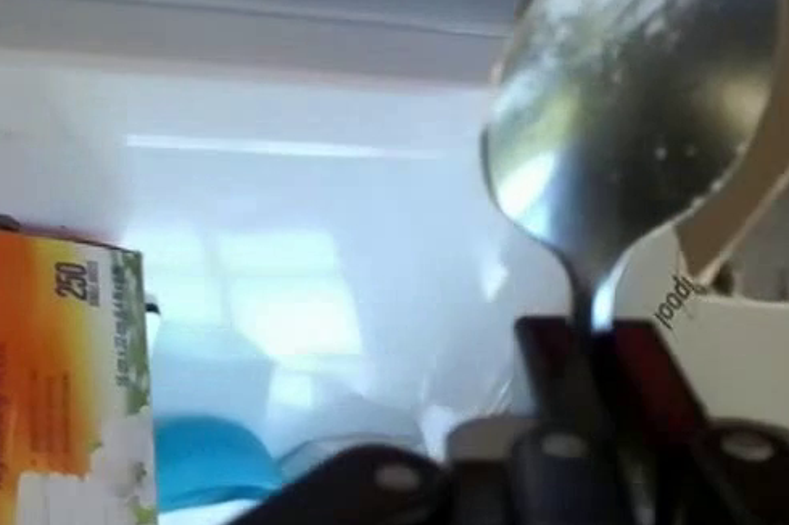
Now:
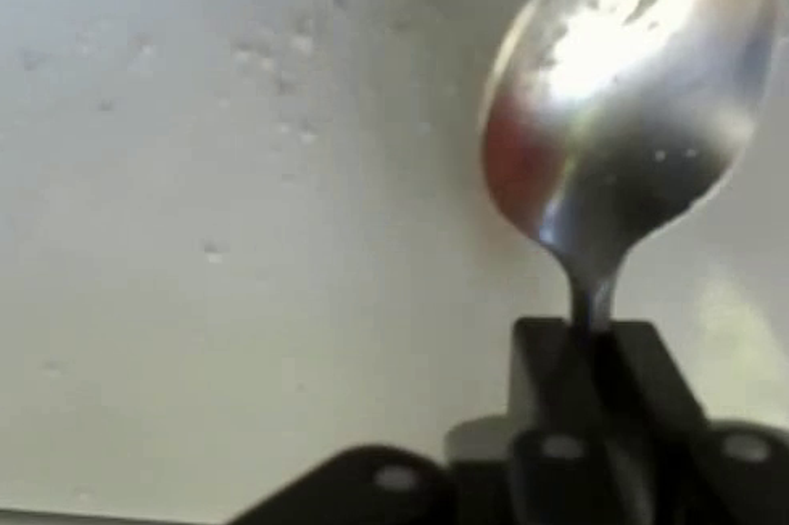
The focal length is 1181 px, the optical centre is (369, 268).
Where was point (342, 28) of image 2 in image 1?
out of view
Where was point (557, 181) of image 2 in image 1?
moved
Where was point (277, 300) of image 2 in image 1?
out of view
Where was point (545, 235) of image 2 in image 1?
moved
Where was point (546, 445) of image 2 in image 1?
on the gripper
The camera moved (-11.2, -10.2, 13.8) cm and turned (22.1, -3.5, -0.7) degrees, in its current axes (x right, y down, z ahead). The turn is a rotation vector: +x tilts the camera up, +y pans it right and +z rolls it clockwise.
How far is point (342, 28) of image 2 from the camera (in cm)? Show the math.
Same point in image 1: out of view, so can't triangulate
Estimated depth ~ 15.2 cm
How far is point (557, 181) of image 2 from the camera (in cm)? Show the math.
Same point in image 1: it moved, so can't triangulate
Estimated depth ~ 15.3 cm
